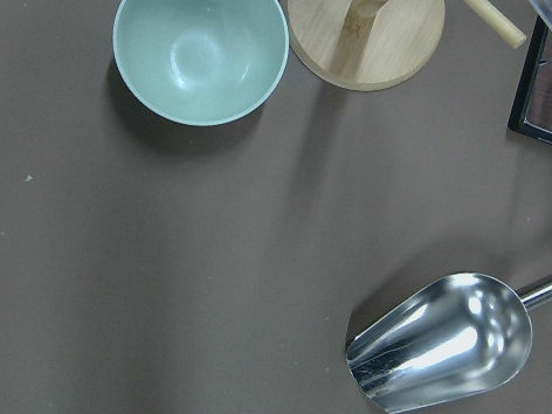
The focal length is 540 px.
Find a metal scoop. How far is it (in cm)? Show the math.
Location: (443, 339)
Edge pixels: (476, 273), (507, 382)
Size in the image = √((507 - 476)² + (382 - 273)²) = 113 px
True size ≈ 8.8 cm
Depth = focal length × true size / size in the image = 540 × 8.8 / 113 = 42.1 cm
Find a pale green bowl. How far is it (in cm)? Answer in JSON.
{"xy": [199, 42], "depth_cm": 46.2}
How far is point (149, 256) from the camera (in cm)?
44.9
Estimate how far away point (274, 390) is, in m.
0.450
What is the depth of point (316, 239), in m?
0.466
